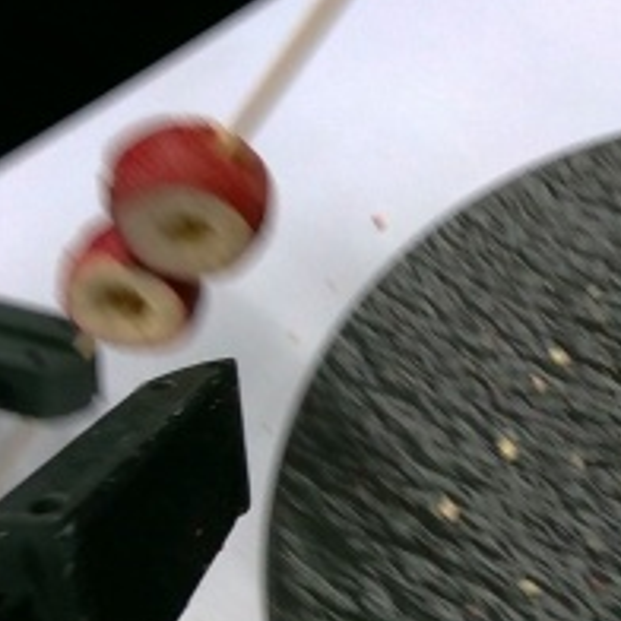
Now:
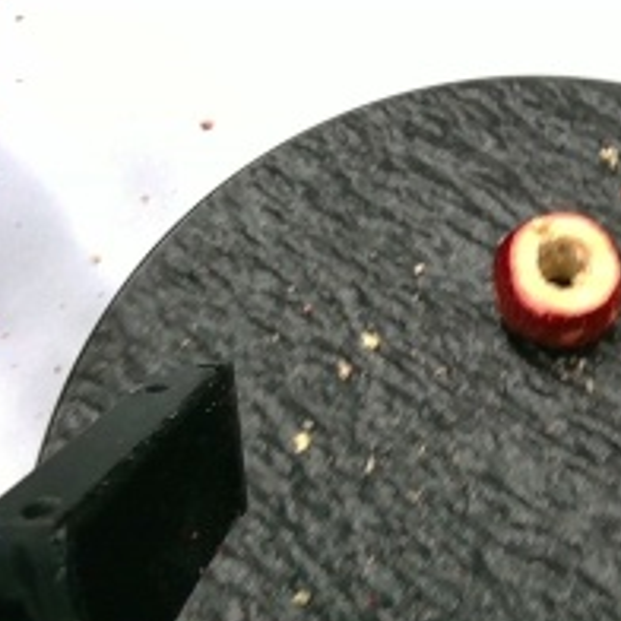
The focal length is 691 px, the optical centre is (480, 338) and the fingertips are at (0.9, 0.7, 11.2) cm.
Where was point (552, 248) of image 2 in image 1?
out of view
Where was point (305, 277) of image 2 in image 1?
[496, 306]
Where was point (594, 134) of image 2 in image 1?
out of view
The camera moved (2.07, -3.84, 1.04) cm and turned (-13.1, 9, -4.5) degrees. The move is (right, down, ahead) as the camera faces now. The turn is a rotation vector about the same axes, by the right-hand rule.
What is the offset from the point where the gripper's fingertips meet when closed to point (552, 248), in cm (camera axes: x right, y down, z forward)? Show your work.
Match in image 1: out of view, so can't triangulate
Depth ≈ 15.7 cm
Right of the camera = (x − centre x) × depth / focal length = (552 − 480) × 15.7 / 691 = 1.6 cm
Down from the camera = (y − centre y) × depth / focal length = (248 − 338) × 15.7 / 691 = -2.0 cm
From the fingertips = (right, down, depth) − fingertips = (1.6, -2.0, 15.7) − (0.9, 0.7, 11.2) = (0.7, -2.7, 4.5) cm
Between the fingers? no
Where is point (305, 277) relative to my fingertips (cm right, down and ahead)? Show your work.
Match in image 1: (496, 306)
Lens distortion: small
Without the rotation = (496, 306) rotated by (13.1, -9, 4.5) degrees = (394, 139)
Disparity in y = 139 − 277 = -138 px
Pixels from centre = 139 − 338 = -199 px
Depth = (focal length × move down − pixels from centre × move ahead) / disparity = (691 × (-3.84) − (-199) × 1.04) / (-138) = (-2653.44 − (-206.96)) / (-138) = -2446.48 / (-138) = 17.7 cm
Right of the camera = (x − centre x) × depth / focal length = (305 − 480) × 17.7 / 691 = -4.5 cm
Down from the camera = (y − centre y) × depth / focal length = (277 − 338) × 17.7 / 691 = -1.6 cm
From the fingertips = (right, down, depth) − fingertips = (-4.5, -1.6, 17.7) − (0.9, 0.7, 11.2) = (-5.4, -2.3, 6.5) cm
Between the fingers? no
